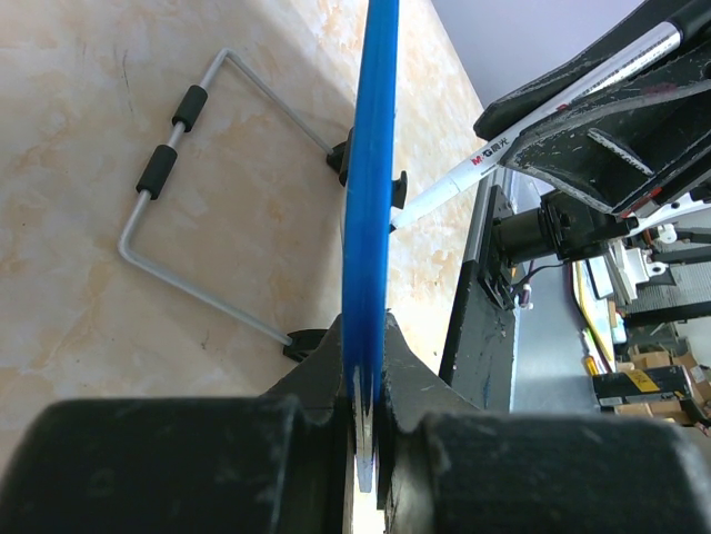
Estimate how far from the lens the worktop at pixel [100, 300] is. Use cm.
17.5 cm
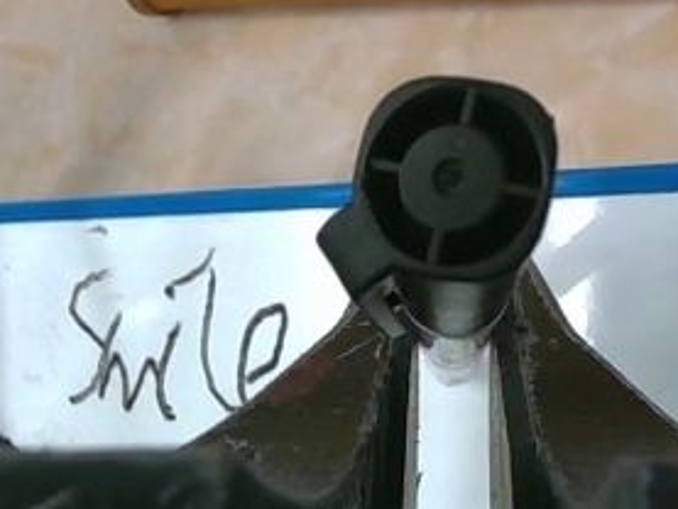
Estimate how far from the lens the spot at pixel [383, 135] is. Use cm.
7.7 cm
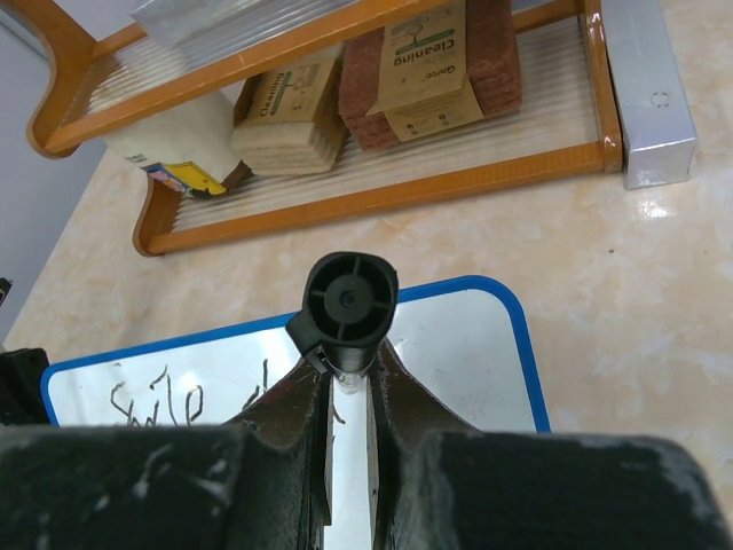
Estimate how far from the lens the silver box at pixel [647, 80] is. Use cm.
30.0 cm
